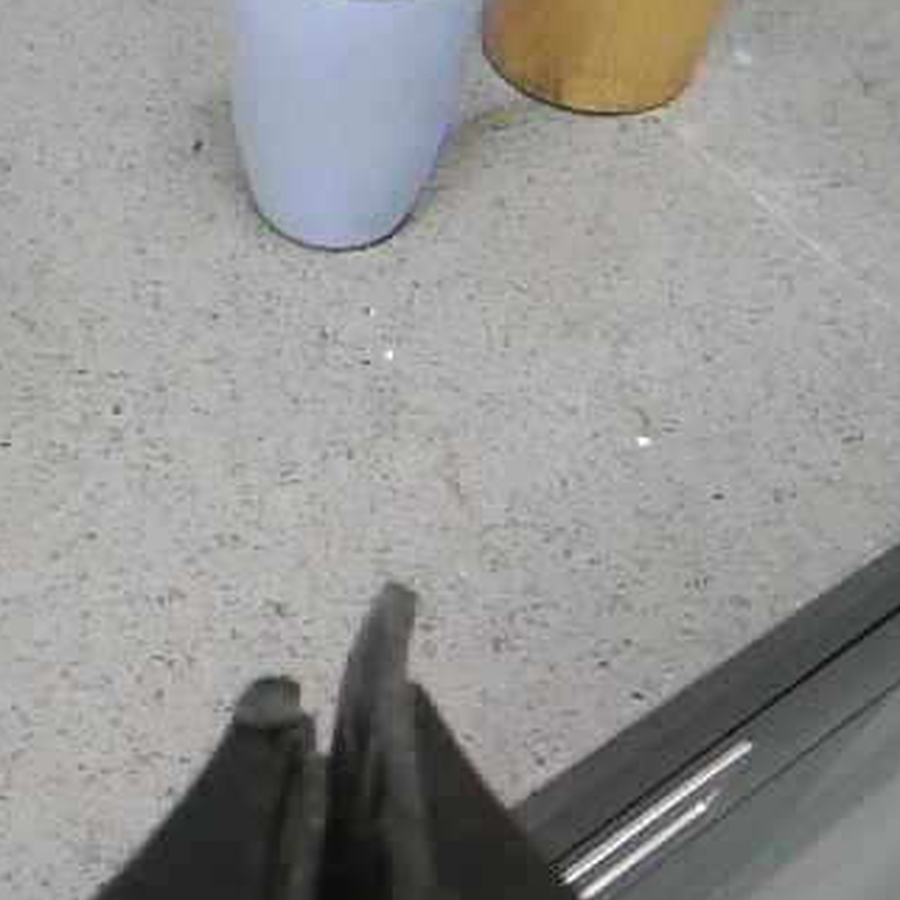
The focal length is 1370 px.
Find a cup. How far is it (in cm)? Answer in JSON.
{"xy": [351, 51], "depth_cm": 36.9}
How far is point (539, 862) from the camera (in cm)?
8.8
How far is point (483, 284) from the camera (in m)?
0.443
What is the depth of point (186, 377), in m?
0.411
